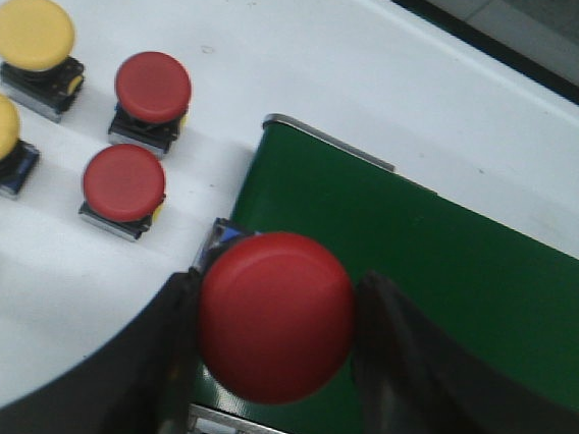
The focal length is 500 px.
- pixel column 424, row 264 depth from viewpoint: 29.0 cm
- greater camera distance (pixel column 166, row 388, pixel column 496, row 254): pixel column 496, row 254
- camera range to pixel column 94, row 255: 29.7 cm
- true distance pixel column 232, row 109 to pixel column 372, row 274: 24.8 cm
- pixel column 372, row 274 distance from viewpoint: 12.1 cm
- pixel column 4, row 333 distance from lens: 27.4 cm
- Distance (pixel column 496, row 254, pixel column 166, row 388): 26.3 cm
